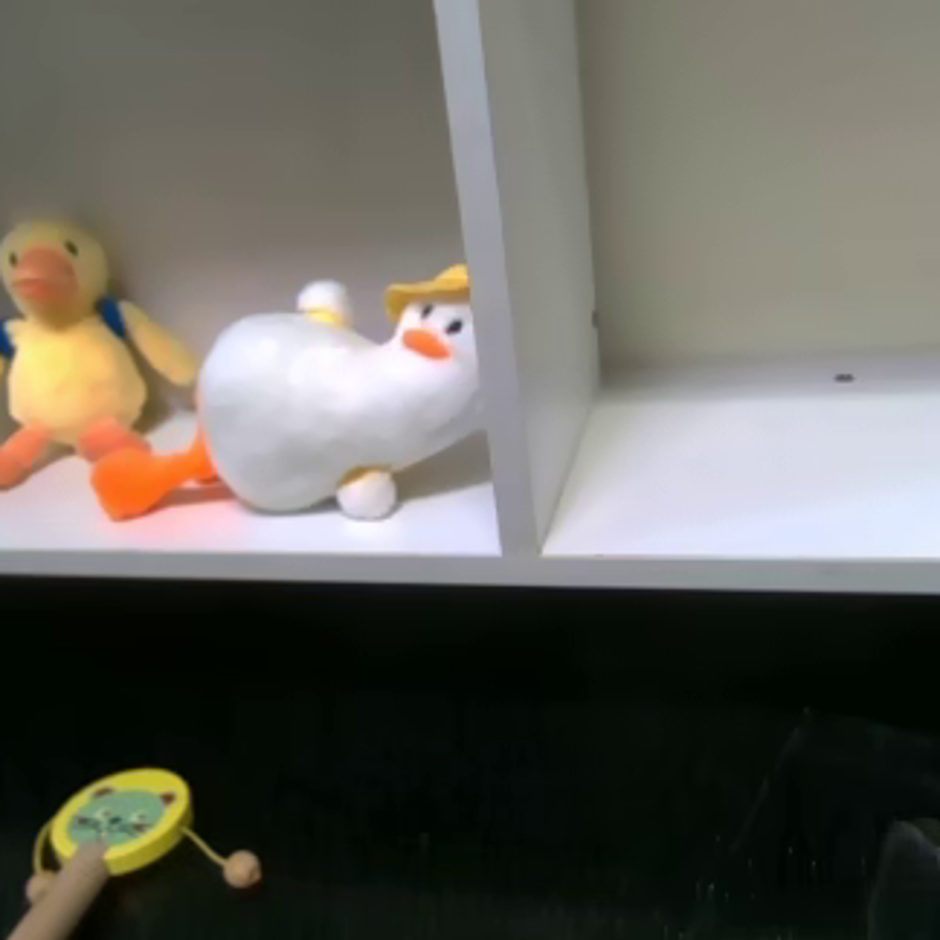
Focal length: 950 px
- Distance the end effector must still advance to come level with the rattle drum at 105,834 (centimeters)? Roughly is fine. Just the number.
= 17
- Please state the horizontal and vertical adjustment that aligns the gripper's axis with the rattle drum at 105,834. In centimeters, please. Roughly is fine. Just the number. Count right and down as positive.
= (-13, 18)
